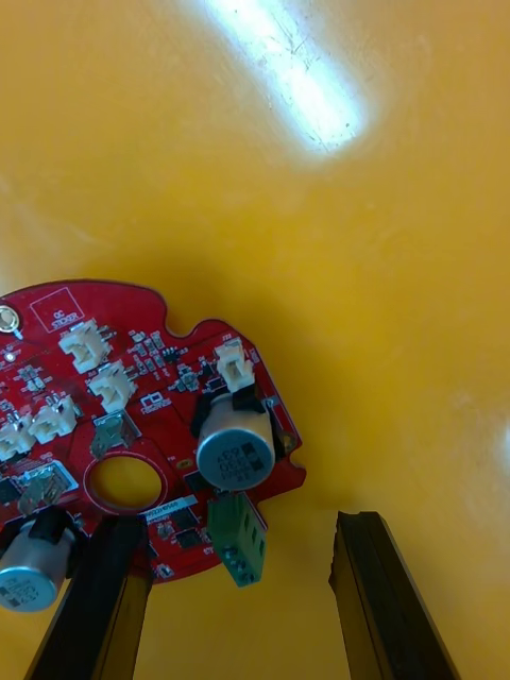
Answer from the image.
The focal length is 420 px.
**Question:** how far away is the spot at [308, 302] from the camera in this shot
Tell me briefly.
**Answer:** About 0.100 m.

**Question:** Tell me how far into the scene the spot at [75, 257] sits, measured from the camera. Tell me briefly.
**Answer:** It's about 0.099 m away.

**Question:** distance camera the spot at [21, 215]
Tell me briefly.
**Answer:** 0.097 m or so.

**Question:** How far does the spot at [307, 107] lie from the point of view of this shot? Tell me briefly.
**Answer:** About 0.089 m.

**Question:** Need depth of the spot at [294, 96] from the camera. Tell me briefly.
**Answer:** That's 0.089 m.

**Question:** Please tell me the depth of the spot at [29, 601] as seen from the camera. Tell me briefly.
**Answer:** Approximately 0.099 m.

